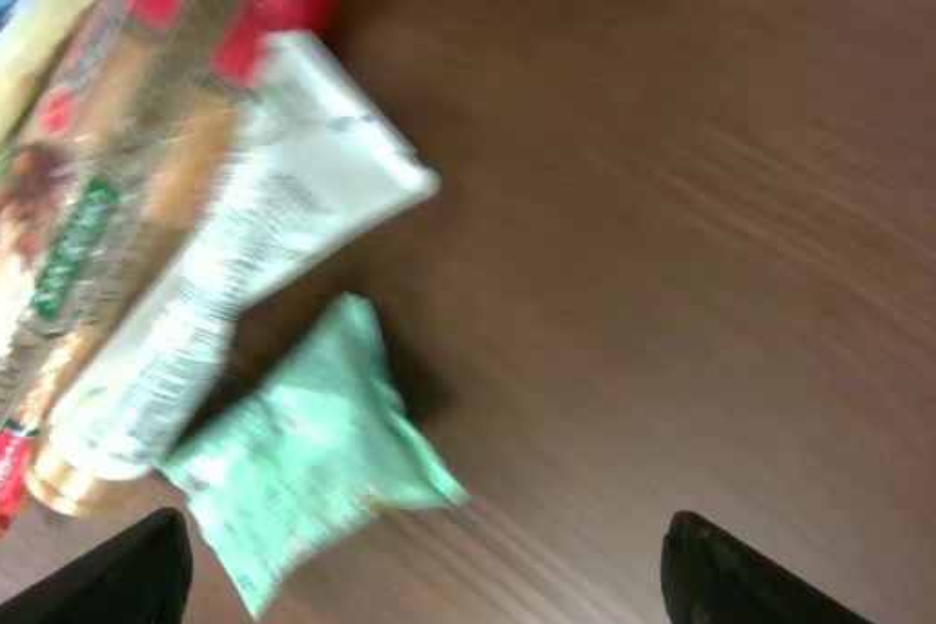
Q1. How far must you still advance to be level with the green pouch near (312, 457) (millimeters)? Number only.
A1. 115

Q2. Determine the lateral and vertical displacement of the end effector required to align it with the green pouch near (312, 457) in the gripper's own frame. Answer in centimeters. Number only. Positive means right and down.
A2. [-4, 7]

